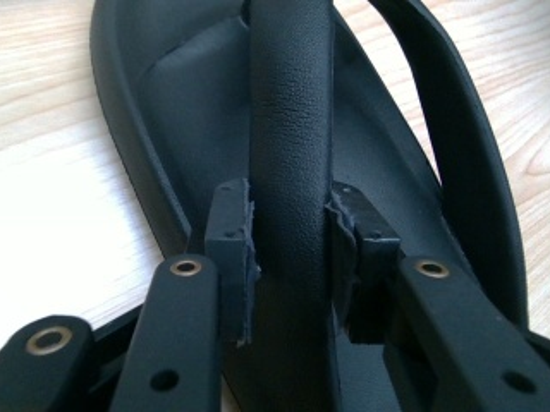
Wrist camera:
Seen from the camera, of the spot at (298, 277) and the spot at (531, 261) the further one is the spot at (531, 261).
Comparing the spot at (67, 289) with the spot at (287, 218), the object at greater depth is the spot at (67, 289).
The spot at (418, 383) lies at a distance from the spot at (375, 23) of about 20.2cm.
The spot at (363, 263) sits 7.8cm from the camera.
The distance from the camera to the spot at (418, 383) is 6.7cm.
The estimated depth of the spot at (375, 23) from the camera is 21.4cm.
